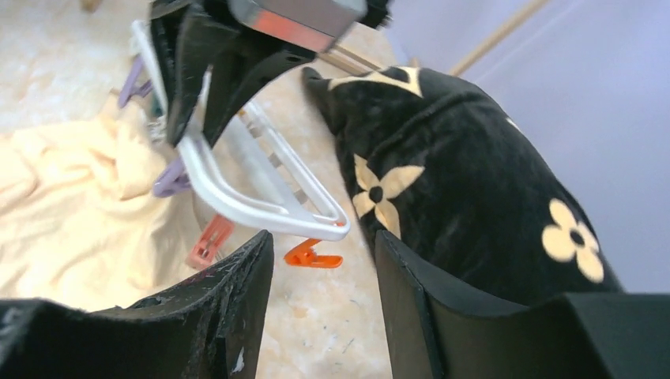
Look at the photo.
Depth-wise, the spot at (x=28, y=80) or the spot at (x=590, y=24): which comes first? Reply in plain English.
The spot at (x=28, y=80) is nearer the lens.
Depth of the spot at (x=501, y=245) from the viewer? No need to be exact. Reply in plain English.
397 mm or so.
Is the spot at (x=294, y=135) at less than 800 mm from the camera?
yep
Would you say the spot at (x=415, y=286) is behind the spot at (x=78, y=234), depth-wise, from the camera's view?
nope
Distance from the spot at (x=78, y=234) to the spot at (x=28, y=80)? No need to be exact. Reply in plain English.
Around 183 mm.
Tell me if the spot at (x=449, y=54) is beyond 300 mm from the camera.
yep
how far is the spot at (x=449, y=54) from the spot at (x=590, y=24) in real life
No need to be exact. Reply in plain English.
approx 262 mm
